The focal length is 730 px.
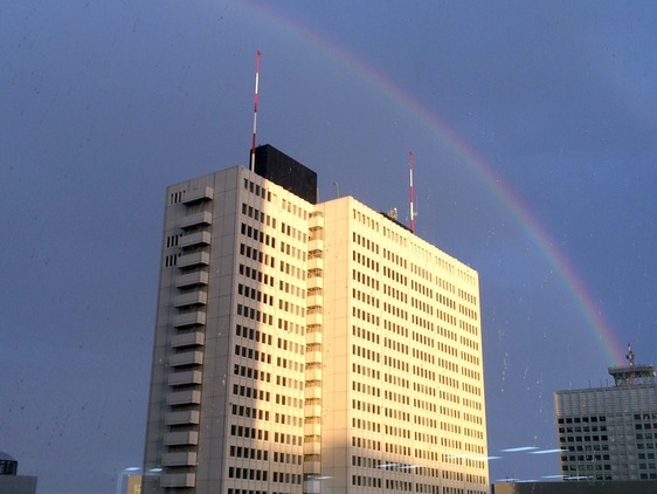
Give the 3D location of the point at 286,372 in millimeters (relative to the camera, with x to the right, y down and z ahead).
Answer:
(-3483, 10544, 60607)

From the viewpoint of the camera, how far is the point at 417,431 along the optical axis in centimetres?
7510

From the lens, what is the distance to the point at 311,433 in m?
62.6

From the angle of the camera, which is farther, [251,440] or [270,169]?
[270,169]

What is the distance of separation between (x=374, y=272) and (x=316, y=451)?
1870 cm

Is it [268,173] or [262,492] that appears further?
[268,173]

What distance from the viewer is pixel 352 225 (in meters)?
67.8

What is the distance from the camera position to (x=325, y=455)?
6184cm

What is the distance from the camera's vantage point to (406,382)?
7414 cm

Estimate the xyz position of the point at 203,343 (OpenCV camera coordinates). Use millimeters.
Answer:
(-9640, 7479, 55896)

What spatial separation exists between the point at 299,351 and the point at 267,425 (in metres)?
7.96

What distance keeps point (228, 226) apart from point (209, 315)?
7.19 meters

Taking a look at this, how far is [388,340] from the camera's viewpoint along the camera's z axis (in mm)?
72403

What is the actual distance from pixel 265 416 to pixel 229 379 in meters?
5.39

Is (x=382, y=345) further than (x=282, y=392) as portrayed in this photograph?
Yes

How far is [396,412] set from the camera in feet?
235

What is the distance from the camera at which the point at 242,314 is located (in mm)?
56417

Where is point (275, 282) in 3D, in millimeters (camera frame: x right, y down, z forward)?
(-4483, 3019, 60956)

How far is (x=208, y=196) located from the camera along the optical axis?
58779 millimetres

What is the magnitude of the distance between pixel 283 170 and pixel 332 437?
24.2m

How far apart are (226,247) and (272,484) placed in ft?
61.6
